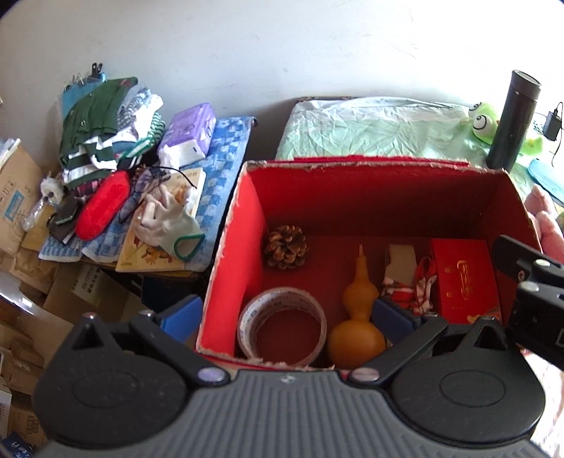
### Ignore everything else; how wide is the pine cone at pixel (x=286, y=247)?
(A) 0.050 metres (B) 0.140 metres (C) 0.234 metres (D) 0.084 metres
A

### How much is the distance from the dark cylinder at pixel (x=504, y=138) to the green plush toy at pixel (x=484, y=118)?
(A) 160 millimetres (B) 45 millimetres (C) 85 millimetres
C

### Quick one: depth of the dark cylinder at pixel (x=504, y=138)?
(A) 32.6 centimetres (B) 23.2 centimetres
A

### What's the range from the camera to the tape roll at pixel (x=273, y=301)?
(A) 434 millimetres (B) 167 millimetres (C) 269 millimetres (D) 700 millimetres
C

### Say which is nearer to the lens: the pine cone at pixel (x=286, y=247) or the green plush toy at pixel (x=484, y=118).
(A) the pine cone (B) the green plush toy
A

